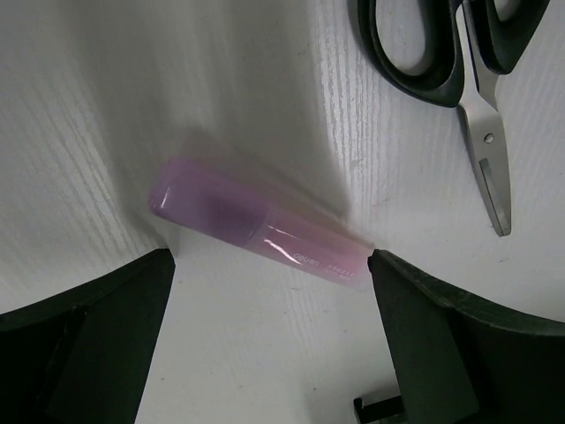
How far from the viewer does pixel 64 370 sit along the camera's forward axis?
76 mm

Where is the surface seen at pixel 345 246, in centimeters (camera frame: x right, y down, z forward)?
(2.8, 1.3, 15.9)

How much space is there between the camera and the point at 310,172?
0.14 m

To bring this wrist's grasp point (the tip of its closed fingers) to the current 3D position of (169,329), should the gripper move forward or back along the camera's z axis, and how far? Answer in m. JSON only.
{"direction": "forward", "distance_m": 0.032}

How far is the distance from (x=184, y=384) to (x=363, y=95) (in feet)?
0.64

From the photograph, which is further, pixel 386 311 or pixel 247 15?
pixel 386 311

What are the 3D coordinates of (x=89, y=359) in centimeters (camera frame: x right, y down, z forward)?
(-4.9, 3.6, 8.5)

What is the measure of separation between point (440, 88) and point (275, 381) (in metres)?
0.20

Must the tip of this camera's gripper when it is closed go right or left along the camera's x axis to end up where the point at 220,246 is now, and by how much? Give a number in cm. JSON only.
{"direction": "left", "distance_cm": 2.3}

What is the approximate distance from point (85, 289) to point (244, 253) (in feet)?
0.24

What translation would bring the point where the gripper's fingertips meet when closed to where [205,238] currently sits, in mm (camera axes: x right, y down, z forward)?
(-29, -7, 2)

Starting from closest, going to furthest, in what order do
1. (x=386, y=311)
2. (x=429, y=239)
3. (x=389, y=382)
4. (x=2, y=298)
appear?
(x=386, y=311) < (x=2, y=298) < (x=429, y=239) < (x=389, y=382)

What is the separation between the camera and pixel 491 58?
12.2cm

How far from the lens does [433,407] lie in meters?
0.09

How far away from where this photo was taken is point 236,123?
0.408ft

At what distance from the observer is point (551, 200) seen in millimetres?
181

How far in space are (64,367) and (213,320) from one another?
0.11m

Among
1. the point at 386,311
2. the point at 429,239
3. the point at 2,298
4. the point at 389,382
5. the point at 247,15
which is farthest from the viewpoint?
the point at 389,382

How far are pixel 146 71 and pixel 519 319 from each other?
0.12m

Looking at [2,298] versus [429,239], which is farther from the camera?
[429,239]

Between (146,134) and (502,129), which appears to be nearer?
(146,134)

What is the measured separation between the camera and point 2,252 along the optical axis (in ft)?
0.45

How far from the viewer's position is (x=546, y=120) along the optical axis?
0.15 m

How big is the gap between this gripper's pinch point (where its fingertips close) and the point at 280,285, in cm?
3.5

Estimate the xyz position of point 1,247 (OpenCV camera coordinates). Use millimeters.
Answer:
(-112, 12, 135)

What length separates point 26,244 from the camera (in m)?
0.14

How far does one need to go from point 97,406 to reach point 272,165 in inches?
3.76
